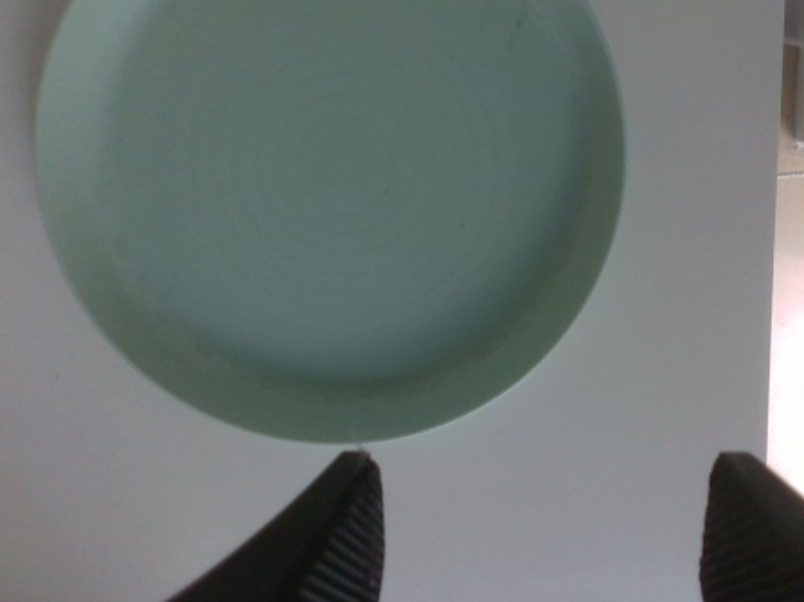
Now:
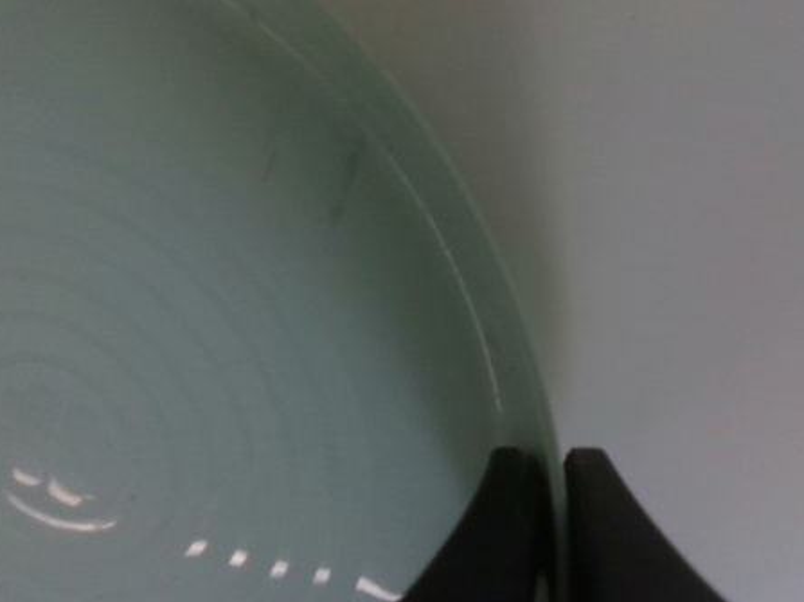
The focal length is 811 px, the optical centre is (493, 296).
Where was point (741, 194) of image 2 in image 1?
[671, 63]
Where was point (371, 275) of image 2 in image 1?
[510, 103]
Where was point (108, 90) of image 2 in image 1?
[389, 18]
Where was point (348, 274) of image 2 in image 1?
[499, 102]
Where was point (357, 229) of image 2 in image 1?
[504, 80]
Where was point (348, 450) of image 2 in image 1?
[497, 192]
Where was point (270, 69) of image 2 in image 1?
[466, 9]
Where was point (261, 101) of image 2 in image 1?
[461, 23]
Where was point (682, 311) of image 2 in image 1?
[649, 118]
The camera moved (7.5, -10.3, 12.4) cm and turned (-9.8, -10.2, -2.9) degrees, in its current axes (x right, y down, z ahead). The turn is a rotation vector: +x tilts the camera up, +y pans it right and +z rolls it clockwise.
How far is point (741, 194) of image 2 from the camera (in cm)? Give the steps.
Match in image 1: (671, 63)
Lens distortion: small
With the camera's turn undone = (671, 63) rotated by (9.8, 10.2, 2.9) degrees = (867, -102)
Disparity in y = -102 - 194 = -296 px
Pixels from centre = -102 - 296 = -398 px
Depth = (focal length * move down - pixels from centre * move ahead) / disparity = (811 * (-10.3) - (-398) * 12.4) / (-296) = (-8353.3 - (-4935.2)) / (-296) = -3418.1 / (-296) = 11.5 cm
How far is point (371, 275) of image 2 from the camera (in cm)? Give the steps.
Match in image 1: (510, 103)
Lens distortion: small
With the camera's turn undone = (510, 103) rotated by (9.8, 10.2, 2.9) degrees = (677, -53)
Disparity in y = -53 - 275 = -328 px
Pixels from centre = -53 - 296 = -349 px
Depth = (focal length * move down - pixels from centre * move ahead) / disparity = (811 * (-10.3) - (-349) * 12.4) / (-328) = (-8353.3 - (-4327.6)) / (-328) = -4025.7 / (-328) = 12.3 cm
